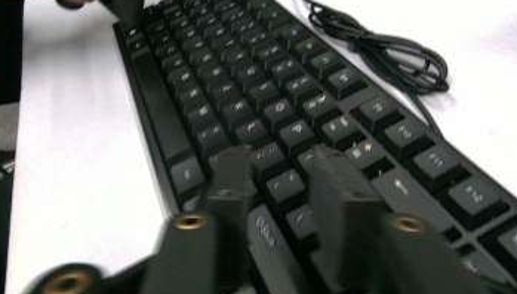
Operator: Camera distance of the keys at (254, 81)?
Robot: about 194 mm
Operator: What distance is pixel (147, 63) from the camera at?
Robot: about 231 mm
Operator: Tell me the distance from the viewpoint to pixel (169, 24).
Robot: about 264 mm
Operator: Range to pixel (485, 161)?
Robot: about 155 mm
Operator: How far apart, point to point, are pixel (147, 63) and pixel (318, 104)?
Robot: about 133 mm
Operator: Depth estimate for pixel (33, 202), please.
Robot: about 189 mm
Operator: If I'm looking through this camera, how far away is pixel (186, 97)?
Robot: about 197 mm
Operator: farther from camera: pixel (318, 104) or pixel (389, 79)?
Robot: pixel (389, 79)
